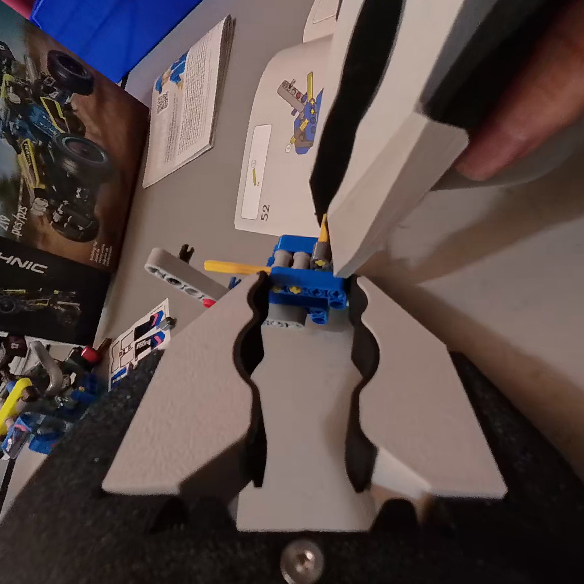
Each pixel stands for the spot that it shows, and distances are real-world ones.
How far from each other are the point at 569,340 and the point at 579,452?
3.2cm

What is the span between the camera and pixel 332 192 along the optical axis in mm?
136

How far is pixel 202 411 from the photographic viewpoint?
0.077 meters

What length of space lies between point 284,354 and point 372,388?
0.101 meters

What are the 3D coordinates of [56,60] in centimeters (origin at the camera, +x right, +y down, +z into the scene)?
(-20.3, -19.9, 33.7)

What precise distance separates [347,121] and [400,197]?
42mm

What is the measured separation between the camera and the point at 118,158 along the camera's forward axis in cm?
36.4

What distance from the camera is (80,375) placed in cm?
30.0

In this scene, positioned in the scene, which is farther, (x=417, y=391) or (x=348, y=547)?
(x=417, y=391)

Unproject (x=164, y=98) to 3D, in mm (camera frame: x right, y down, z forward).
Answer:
(-120, -184, 366)

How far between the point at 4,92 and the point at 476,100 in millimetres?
364

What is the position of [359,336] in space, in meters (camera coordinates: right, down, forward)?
(0.021, 0.014, 0.107)

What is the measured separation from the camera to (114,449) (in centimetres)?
6.9

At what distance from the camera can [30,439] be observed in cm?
23.2

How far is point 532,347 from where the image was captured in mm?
111

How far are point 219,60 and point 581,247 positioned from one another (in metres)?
0.310

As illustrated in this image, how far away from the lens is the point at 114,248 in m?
0.345

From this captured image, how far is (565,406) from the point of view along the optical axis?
10.1 cm

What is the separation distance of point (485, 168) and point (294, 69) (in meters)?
0.160
